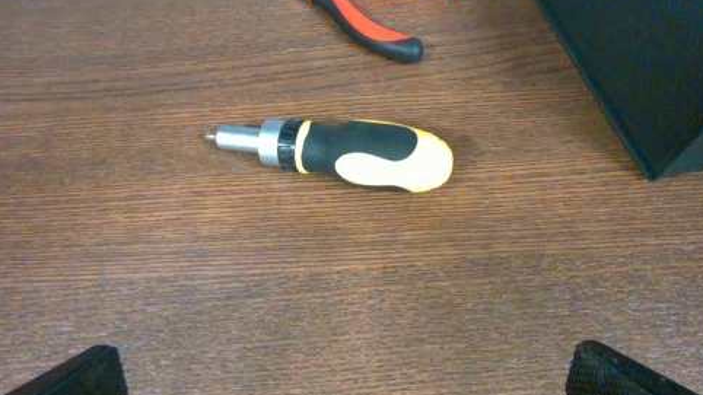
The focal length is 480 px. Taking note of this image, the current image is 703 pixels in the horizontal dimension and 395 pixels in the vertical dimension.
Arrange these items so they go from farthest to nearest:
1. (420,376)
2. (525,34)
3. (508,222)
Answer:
(525,34) > (508,222) > (420,376)

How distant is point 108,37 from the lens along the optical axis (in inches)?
11.19

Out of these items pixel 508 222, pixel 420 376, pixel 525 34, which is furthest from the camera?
pixel 525 34

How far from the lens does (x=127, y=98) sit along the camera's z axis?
25.9 centimetres

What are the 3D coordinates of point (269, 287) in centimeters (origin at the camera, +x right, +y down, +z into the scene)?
(-3.5, 3.9, 20.3)

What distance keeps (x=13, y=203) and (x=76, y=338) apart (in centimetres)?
8.3

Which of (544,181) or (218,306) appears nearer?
(218,306)

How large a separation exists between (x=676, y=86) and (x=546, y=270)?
8.9 centimetres

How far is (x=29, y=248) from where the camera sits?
0.218 meters

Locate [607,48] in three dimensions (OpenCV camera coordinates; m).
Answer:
(0.121, -0.071, 0.224)

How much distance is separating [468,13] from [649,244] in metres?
0.158

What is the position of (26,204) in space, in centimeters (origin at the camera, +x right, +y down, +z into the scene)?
(-15.9, 0.4, 22.9)

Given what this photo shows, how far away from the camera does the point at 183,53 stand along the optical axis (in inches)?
10.78

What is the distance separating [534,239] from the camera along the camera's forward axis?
8.11 inches

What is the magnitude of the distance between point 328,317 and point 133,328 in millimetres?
82

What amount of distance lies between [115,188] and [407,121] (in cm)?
14.8

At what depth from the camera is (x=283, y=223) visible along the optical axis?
21.7 centimetres

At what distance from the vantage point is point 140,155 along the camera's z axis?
0.240m

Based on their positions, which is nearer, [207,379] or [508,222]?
[207,379]

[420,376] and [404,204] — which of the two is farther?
[404,204]

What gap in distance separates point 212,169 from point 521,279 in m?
0.152

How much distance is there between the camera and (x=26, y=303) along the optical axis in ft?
0.672

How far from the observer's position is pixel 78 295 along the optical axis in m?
0.205
